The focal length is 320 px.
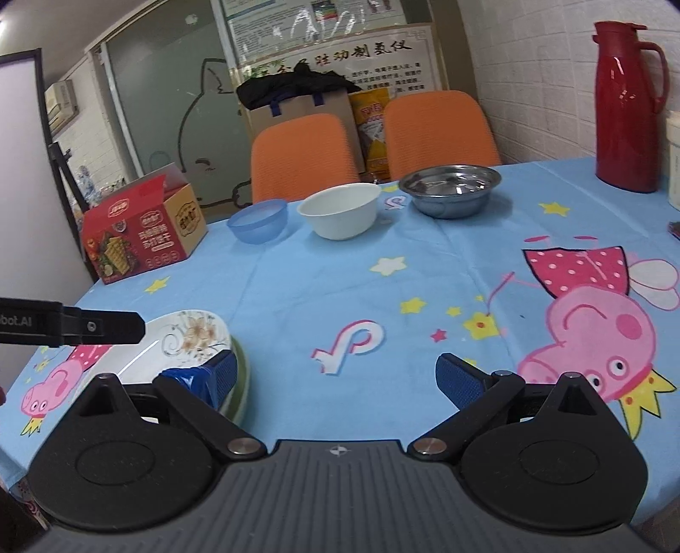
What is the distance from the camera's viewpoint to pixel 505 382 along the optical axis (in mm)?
82

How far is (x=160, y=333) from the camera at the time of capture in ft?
0.893

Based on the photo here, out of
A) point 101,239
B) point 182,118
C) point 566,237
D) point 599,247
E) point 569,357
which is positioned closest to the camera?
point 569,357

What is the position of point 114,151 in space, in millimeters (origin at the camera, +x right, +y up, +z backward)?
(-1391, 771, -1462)

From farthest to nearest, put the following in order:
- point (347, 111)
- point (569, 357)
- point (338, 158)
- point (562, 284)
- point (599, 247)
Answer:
point (347, 111) > point (338, 158) > point (599, 247) > point (562, 284) > point (569, 357)

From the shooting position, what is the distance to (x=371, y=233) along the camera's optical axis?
41.2 centimetres

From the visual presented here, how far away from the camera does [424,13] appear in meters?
1.003

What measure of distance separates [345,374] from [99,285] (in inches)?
23.84

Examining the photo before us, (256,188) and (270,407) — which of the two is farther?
(256,188)

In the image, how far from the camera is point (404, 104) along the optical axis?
90.2cm

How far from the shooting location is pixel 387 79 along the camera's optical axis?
121.2 centimetres

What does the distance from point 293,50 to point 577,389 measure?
1543 millimetres

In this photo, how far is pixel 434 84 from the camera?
121.1cm

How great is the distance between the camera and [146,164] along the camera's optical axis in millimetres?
1510

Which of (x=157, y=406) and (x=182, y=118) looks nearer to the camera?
(x=157, y=406)

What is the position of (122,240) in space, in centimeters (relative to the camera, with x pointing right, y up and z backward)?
(-40.0, 6.8, -47.7)

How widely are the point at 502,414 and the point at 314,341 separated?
208mm

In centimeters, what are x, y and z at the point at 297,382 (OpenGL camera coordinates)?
(-3.3, -8.0, -23.1)

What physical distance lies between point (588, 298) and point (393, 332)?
0.179 meters

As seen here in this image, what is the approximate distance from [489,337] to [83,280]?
0.963 metres

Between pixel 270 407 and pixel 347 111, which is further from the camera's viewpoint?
pixel 347 111

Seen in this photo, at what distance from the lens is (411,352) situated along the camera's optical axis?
229 mm

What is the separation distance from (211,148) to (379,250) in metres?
1.462
